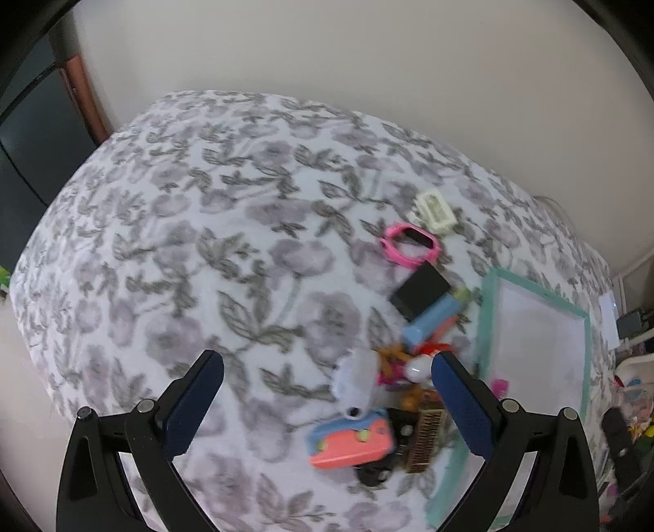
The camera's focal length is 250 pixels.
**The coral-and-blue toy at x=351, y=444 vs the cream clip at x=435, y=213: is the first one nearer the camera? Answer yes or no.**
yes

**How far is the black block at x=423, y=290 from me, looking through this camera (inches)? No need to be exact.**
9in

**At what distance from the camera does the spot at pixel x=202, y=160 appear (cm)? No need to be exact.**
33cm

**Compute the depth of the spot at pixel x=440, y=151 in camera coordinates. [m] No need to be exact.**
0.36m

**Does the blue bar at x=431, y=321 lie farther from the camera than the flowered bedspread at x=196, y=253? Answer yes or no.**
no

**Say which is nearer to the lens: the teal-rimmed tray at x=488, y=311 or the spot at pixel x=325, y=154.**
the teal-rimmed tray at x=488, y=311

